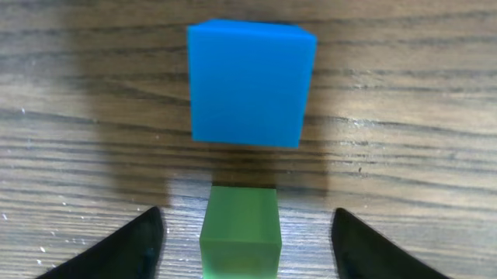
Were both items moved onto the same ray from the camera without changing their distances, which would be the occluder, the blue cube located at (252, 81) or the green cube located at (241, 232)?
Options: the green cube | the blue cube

the blue cube

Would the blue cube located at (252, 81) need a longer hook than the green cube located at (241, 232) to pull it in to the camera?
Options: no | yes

no

